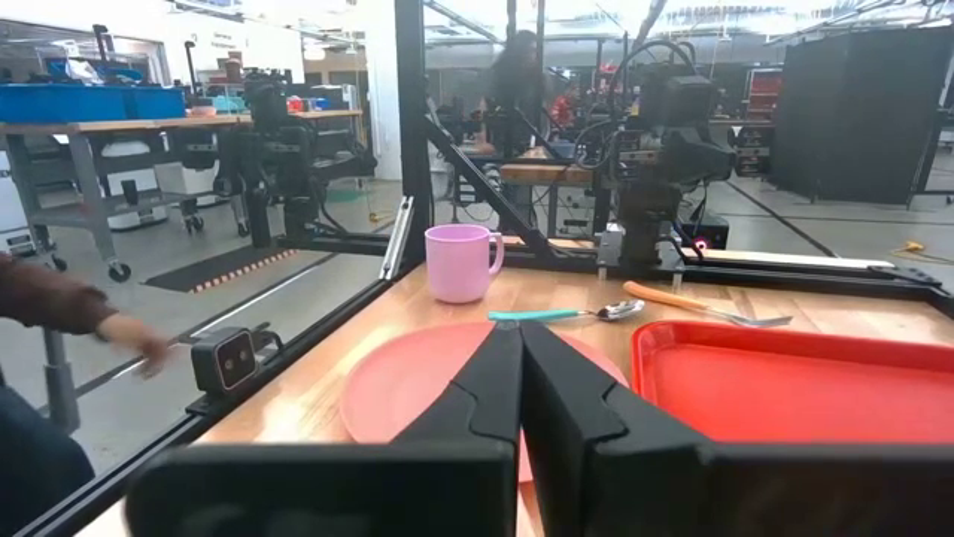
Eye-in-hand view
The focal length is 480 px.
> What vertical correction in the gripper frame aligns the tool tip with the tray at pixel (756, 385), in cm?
The gripper's vertical error to the tray at pixel (756, 385), expressed in its own frame, is 20.3 cm down.
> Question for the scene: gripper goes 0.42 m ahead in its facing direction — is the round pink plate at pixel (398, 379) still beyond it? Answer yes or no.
no
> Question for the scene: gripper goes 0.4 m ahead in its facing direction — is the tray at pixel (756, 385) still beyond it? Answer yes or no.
no
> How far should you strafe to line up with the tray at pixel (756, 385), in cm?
24.8 cm to the right to line up with the tray at pixel (756, 385).
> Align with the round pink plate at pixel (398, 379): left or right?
I'd say left.
